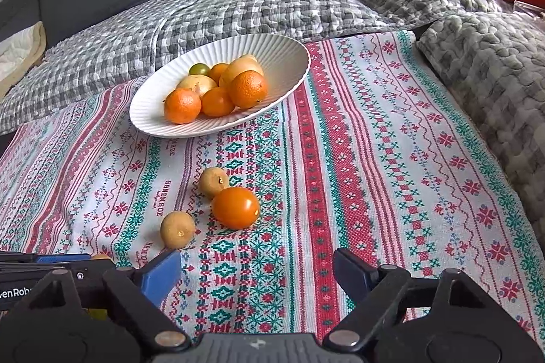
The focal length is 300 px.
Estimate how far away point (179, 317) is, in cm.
18.1
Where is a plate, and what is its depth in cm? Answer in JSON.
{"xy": [282, 56], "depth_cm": 32.4}
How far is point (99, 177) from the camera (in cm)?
29.4
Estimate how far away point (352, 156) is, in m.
0.24
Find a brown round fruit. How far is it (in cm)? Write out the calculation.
Location: (178, 225)
Opposite edges: (169, 213), (185, 245)
Apparent span = sqrt((185 - 169)**2 + (245 - 213)**2) = 36 px
Real span ~ 2.6 cm
Depth = focal length * real span / apparent span = 300 * 2.6 / 36 = 21.7 cm
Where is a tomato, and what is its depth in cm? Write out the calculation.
Location: (235, 205)
Opposite edges: (212, 213), (258, 202)
Apparent span = sqrt((258 - 212)**2 + (213 - 202)**2) = 47 px
Real span ~ 3.5 cm
Depth = focal length * real span / apparent span = 300 * 3.5 / 47 = 22.3 cm
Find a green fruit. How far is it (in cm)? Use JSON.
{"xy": [202, 69], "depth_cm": 33.6}
